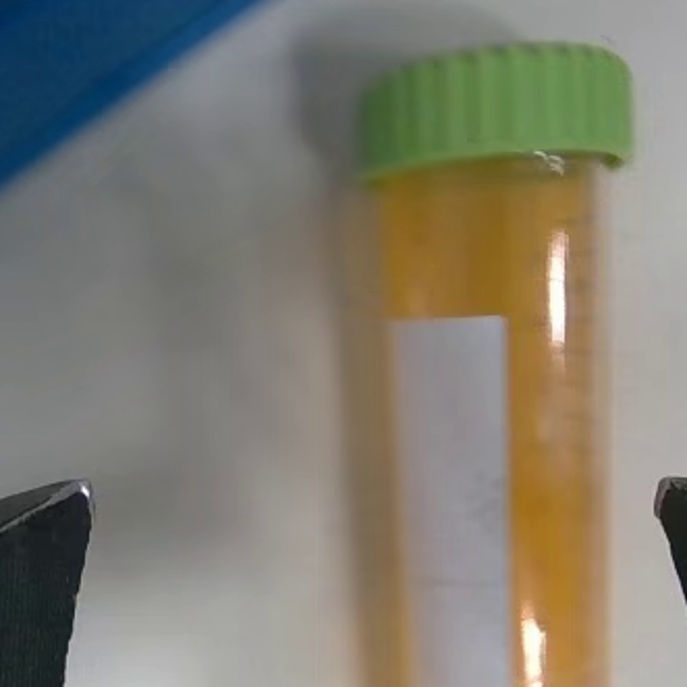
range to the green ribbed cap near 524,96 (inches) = 4.1
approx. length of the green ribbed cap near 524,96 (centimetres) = 3.7
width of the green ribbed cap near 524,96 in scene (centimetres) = 1.3
